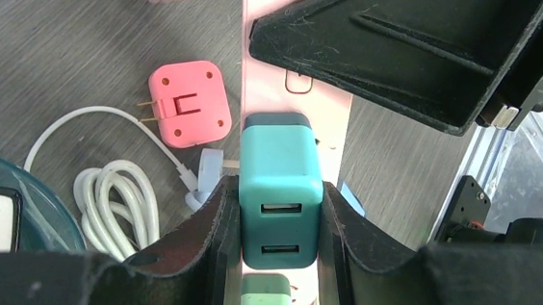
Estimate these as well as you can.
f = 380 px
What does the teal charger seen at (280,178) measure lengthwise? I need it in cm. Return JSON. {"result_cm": 5.6}
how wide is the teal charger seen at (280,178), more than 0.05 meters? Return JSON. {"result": false}
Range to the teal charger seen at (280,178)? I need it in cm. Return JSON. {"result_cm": 11.7}
